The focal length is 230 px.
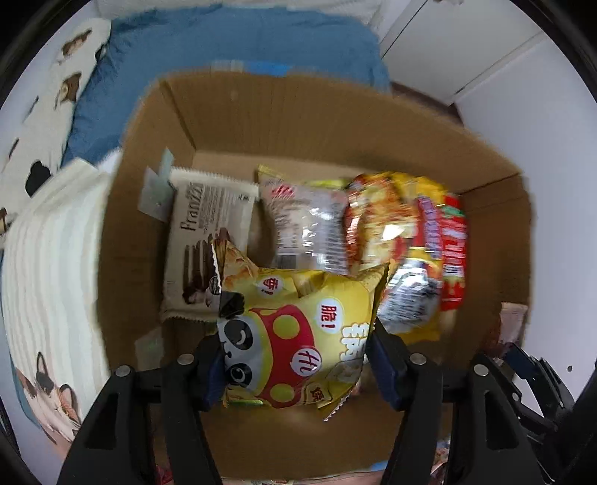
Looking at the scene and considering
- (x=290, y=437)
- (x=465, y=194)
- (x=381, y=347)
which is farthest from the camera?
(x=465, y=194)

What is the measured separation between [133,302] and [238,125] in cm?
14.0

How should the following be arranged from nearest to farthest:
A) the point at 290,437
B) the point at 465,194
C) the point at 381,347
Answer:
the point at 381,347 → the point at 290,437 → the point at 465,194

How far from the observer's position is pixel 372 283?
0.310ft

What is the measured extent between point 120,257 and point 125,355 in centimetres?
5.8

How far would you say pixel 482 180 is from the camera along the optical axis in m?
0.173

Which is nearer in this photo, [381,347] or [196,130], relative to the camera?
[381,347]

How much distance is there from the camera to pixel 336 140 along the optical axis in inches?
6.40

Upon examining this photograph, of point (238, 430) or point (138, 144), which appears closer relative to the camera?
point (138, 144)

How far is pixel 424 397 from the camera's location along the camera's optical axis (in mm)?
52

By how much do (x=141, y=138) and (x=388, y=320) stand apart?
217 millimetres

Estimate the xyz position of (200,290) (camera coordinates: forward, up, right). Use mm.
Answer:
(151, -27, -70)

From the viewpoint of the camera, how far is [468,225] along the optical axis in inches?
8.40

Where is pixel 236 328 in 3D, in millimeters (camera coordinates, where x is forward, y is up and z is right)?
(86, -30, -25)

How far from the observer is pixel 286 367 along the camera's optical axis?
0.085 m

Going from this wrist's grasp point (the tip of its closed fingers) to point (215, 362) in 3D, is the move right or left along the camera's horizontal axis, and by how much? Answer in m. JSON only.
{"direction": "left", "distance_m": 0.031}

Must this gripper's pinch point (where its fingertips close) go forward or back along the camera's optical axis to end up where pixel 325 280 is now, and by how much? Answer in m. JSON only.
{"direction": "back", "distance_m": 0.039}

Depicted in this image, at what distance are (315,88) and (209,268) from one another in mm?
137

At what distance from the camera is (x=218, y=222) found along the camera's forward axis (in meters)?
0.158

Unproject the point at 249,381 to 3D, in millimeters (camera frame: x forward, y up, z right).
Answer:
(84, -54, -21)

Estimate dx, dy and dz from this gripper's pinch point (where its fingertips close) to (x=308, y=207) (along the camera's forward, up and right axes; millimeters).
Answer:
(28, 66, 7)

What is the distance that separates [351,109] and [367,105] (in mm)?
11

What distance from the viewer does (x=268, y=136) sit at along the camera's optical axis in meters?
0.163

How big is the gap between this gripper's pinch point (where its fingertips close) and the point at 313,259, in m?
0.041

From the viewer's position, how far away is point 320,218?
0.159 m

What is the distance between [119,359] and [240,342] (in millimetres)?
83

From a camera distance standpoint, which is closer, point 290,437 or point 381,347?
point 381,347
